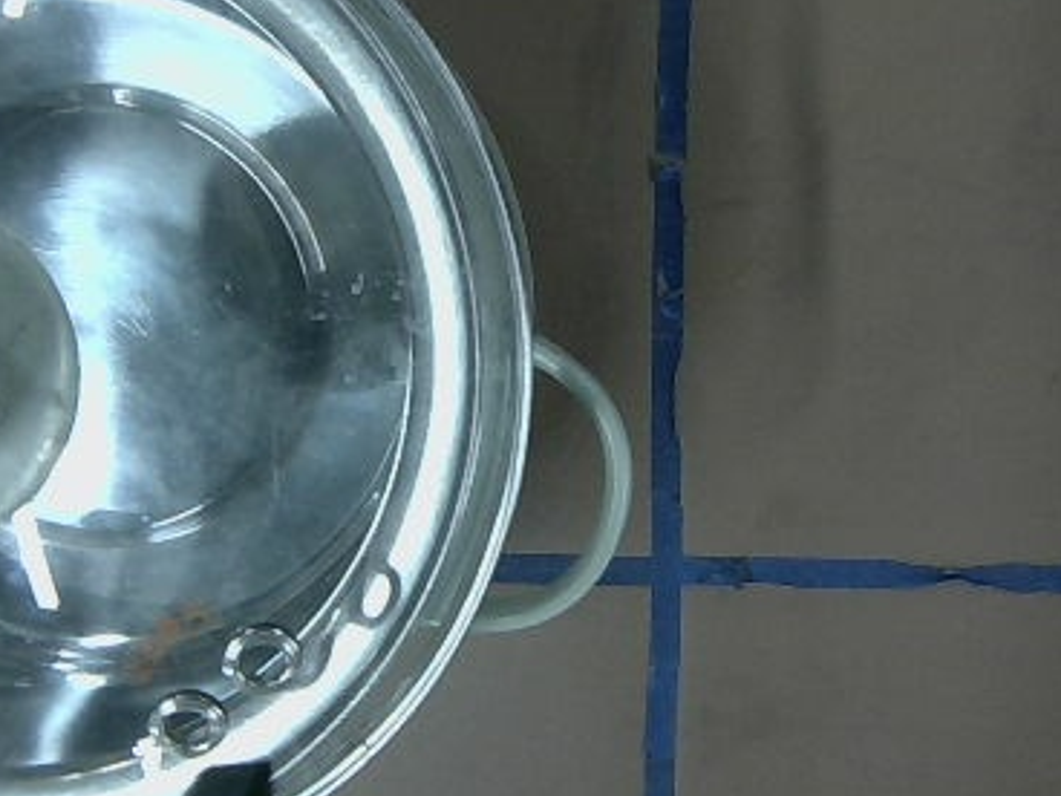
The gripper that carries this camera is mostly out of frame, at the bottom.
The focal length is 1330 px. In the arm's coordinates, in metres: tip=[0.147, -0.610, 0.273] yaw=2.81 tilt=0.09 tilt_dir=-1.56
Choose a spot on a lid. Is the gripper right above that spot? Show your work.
Lid: at (90, 284)
Spot straight below the gripper: (640, 468)
Offset right in the picture ≈ -0.154 m
Offset up in the picture ≈ 0.062 m
Picture right, in the arm's axes = (cos(yaw), sin(yaw)) = (cos(2.81), sin(2.81)) = (-0.946, 0.326)
Picture up, in the arm's axes = (-sin(yaw), cos(yaw)) = (-0.326, -0.946)
Move = offset right * picture right + offset up * picture up = -0.154 * (-0.946, 0.326) + 0.062 * (-0.326, -0.946) = (0.125, -0.109) m
Target = tip + move = (0.147, -0.610) + (0.125, -0.109) = (0.272, -0.719) m
Distance to move = sqrt(0.125^2 + (-0.109)^2) = 0.166 m
Lined up (within 0.02 m)? 0.166 >= 0.02, so no
